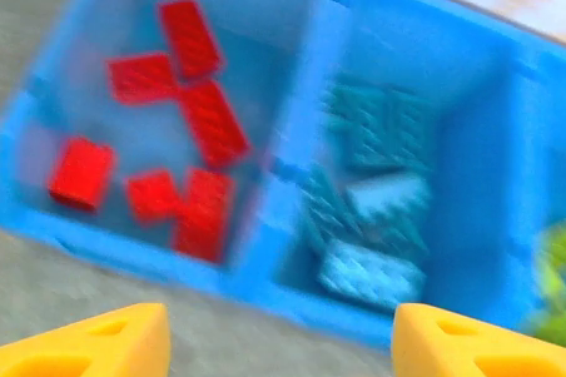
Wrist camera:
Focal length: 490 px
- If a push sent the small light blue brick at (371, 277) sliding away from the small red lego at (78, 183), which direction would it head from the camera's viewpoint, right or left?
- Right
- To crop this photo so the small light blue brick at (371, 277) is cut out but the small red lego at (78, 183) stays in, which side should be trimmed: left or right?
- Right
